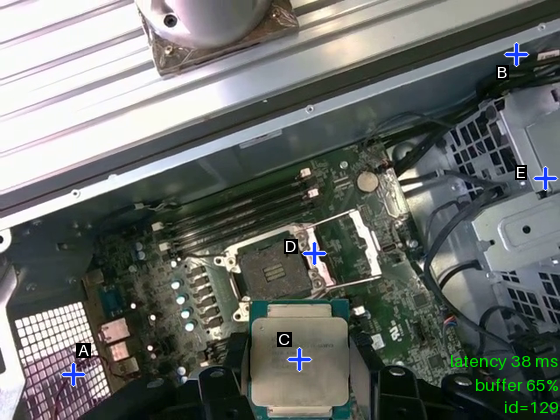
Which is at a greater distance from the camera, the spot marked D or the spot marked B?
spot marked D
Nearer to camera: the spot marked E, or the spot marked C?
spot marked C
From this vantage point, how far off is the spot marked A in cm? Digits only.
25.8
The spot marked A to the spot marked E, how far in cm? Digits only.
38.1
